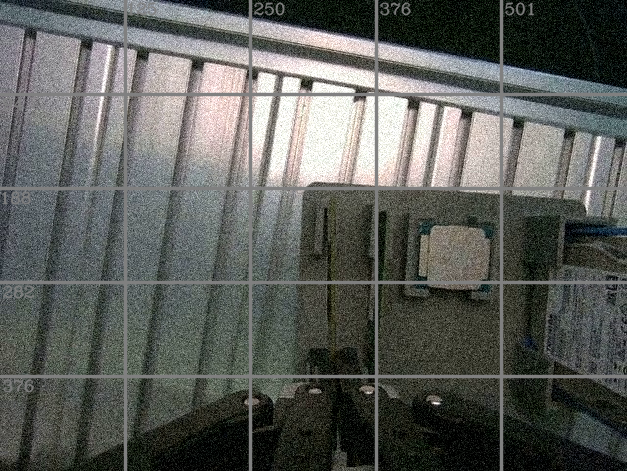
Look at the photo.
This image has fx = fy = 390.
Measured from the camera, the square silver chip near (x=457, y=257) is two hundred sixty-three millimetres away.
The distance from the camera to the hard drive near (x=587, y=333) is two hundred eighteen millimetres.
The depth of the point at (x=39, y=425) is two hundred seventy-eight millimetres.
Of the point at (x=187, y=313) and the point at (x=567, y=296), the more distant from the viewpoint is the point at (x=187, y=313).
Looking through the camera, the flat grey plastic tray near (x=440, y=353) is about two hundred seventy-seven millimetres away.
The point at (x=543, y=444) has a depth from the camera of eighty-one millimetres.
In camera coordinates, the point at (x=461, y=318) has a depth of two hundred seventy-seven millimetres.
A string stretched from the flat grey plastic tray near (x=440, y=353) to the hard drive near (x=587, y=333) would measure ninety-two millimetres.
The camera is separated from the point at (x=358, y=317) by two hundred seventy-four millimetres.
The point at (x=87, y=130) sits two hundred seventy-six millimetres from the camera.
